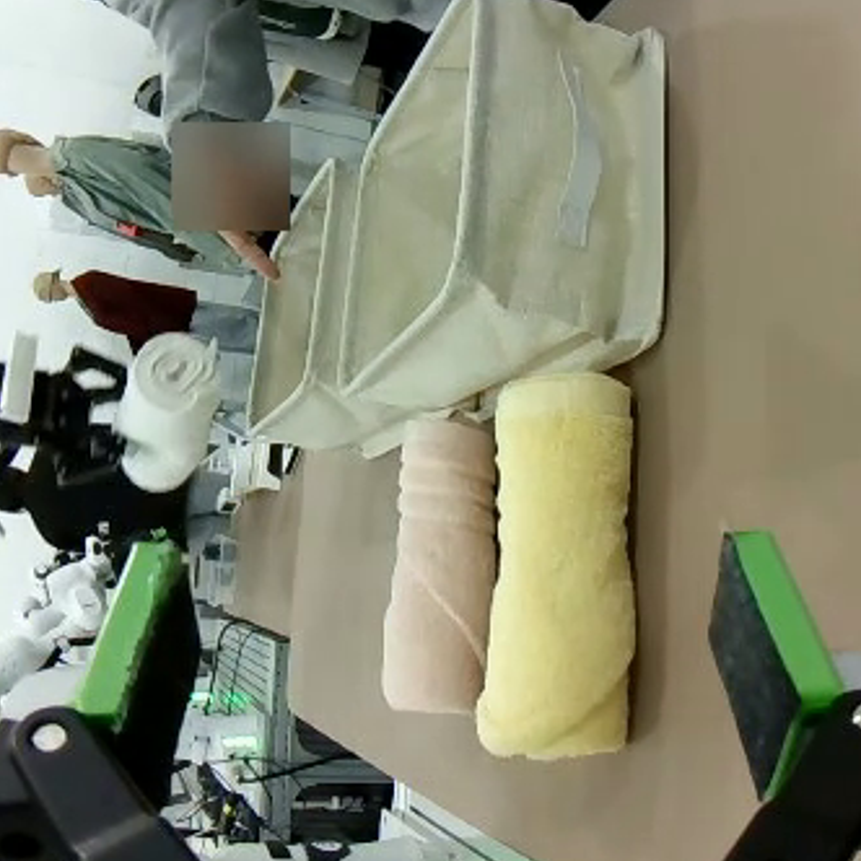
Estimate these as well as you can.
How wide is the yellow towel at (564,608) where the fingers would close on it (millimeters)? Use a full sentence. Side to side, the width of the yellow towel at (564,608) is about 70 mm.
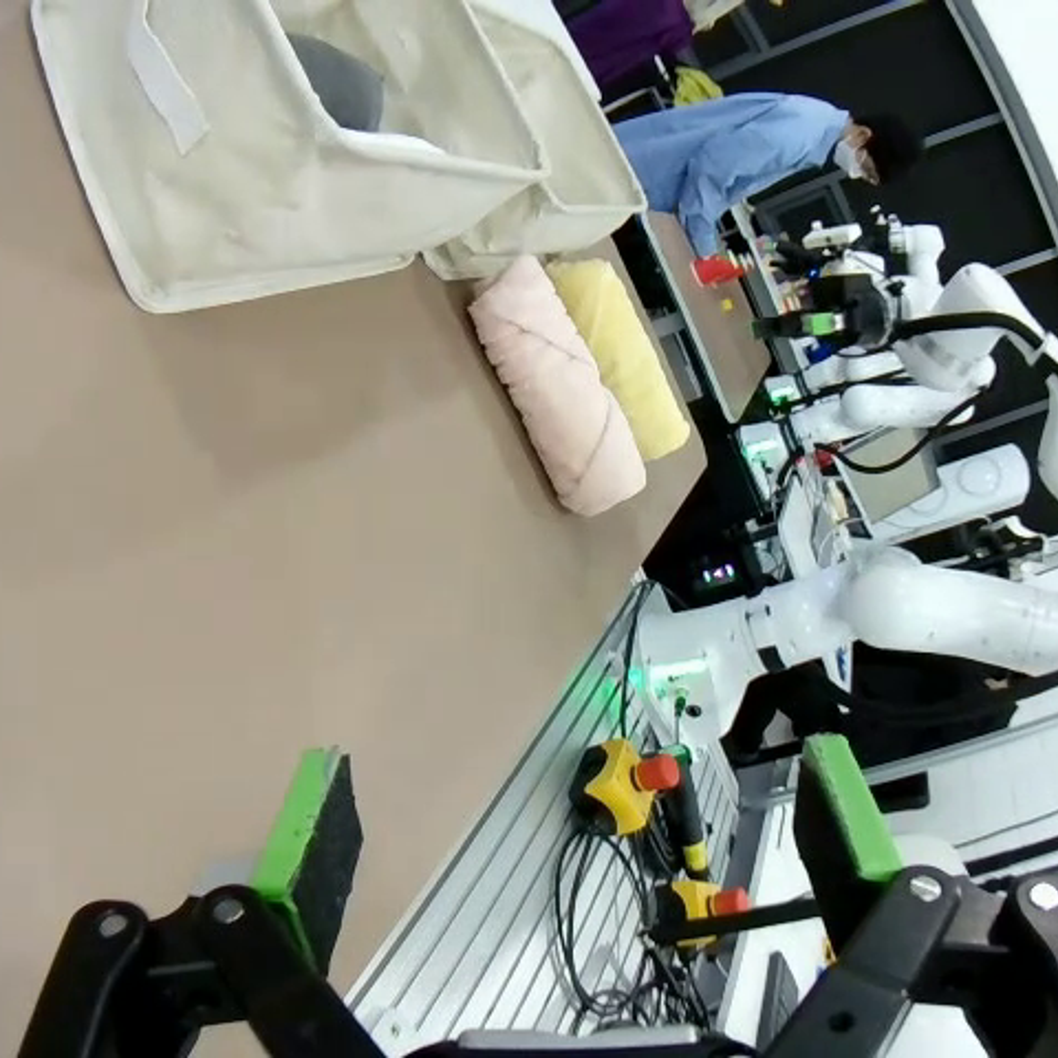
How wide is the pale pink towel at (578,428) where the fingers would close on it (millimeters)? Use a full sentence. Side to side, the width of the pale pink towel at (578,428) is about 73 mm.
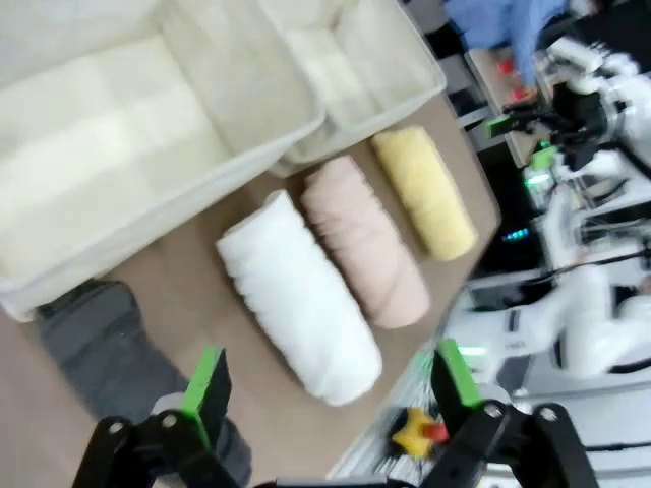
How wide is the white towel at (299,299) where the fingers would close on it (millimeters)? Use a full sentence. Side to side, the width of the white towel at (299,299) is about 88 mm.
